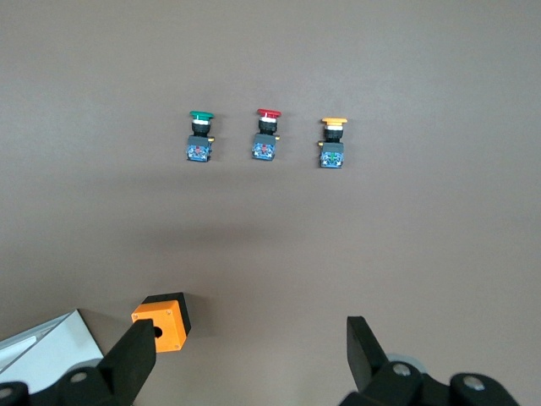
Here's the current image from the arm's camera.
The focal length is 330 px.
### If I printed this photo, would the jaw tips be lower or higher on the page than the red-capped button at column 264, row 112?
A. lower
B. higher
A

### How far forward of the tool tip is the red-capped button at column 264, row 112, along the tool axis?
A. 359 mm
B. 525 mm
A

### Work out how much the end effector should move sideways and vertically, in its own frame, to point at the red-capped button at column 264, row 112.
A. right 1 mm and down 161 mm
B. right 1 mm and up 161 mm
B

